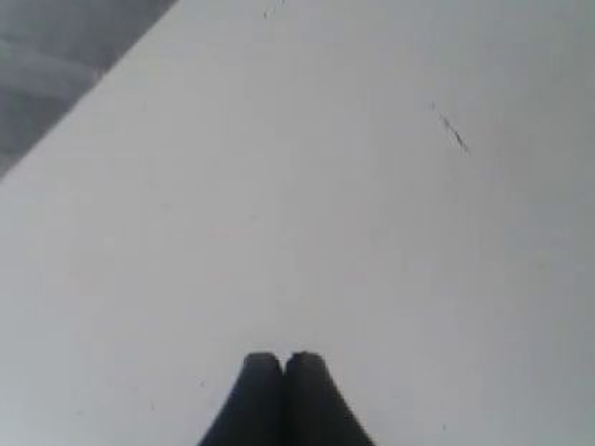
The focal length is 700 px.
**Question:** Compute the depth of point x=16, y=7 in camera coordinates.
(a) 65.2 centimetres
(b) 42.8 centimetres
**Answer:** a

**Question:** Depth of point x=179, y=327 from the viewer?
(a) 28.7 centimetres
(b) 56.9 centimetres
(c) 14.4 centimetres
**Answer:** b

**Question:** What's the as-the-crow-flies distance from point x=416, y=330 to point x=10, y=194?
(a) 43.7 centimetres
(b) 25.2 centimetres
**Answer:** a

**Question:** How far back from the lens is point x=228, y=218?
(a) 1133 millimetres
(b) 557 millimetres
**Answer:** b

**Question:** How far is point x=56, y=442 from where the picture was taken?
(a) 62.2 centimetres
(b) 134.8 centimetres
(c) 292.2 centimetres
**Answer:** a

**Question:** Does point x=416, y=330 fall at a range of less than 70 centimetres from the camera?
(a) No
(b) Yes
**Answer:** b

